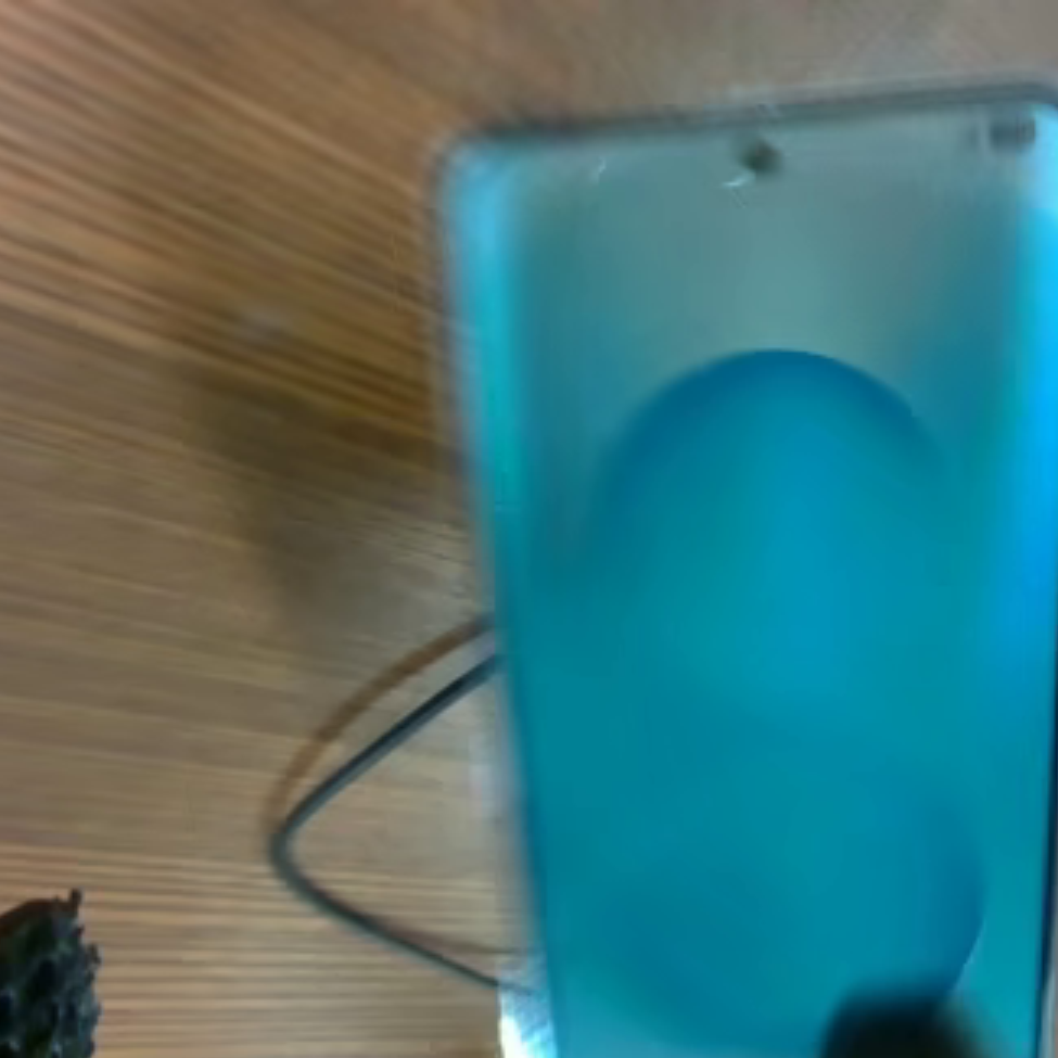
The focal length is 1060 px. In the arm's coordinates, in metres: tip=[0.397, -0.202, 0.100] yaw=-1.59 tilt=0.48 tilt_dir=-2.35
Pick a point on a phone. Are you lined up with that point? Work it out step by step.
Phone: at (854, 437)
Spot straight below the gripper: (361, 352)
Gap right in the image ≈ 0.045 m
Gap up in the image ≈ 0.020 m, after correcting for the viewing angle (in raw pixels, the point is below the landing spot)
Image right, in the arm's axes = (cos(yaw), sin(yaw)) = (cos(-1.59), sin(-1.59)) = (-0.019, -1.000)
Image up, in the arm's axes = (-sin(yaw), cos(yaw)) = (1.000, -0.019)
Move = gap right × image right + gap up × image up = 0.045 × (-0.019, -1.000) + 0.020 × (1.000, -0.019) = (0.019, -0.045) m
New position = tip + move = (0.397, -0.202) + (0.019, -0.045) = (0.416, -0.247) m
Distance to move = √(0.019² + (-0.045)²) = 0.049 m
Lined up (within 0.02 m)? 0.049 ≥ 0.02, so no
